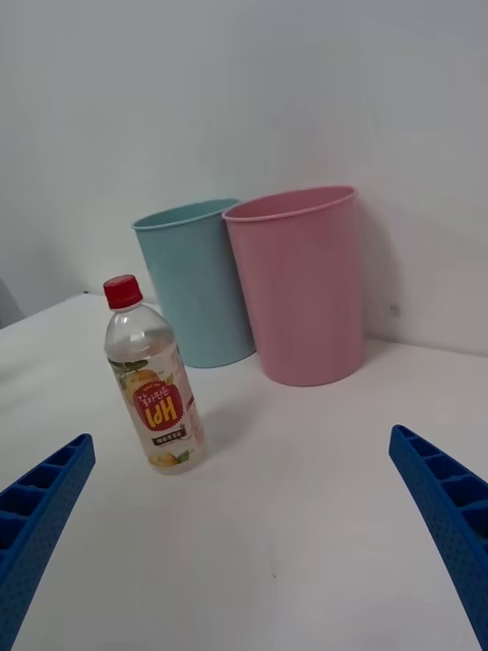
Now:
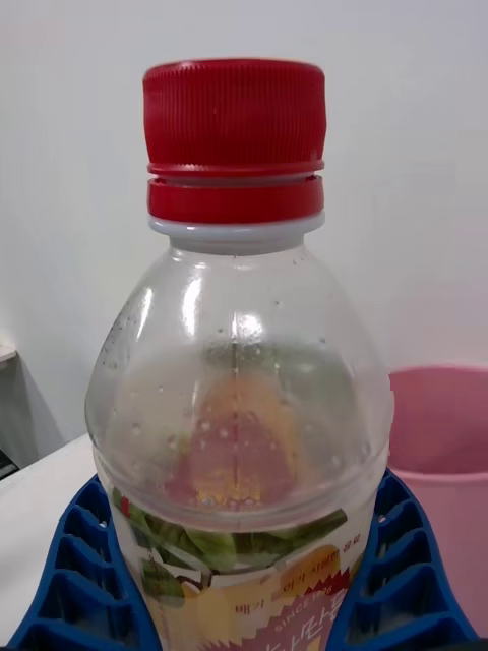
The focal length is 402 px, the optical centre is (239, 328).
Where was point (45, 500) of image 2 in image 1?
[29, 340]
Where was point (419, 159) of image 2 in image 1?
[290, 28]
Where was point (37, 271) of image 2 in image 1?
out of view
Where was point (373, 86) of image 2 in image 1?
out of view
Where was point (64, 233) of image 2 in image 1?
[23, 116]
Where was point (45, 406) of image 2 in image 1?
[14, 299]
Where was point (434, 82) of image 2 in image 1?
out of view
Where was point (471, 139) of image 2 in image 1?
[318, 11]
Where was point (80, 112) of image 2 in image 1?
out of view
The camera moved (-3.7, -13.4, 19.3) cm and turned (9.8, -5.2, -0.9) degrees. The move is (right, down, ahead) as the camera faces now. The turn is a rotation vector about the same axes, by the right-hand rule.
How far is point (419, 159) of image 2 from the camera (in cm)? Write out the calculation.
In image 1: (290, 28)
Lens distortion: too large to triangulate
Estimated depth ≈ 32.7 cm
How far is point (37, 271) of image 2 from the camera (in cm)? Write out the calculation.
In image 1: out of view, so can't triangulate
Estimated depth ≈ 106.0 cm
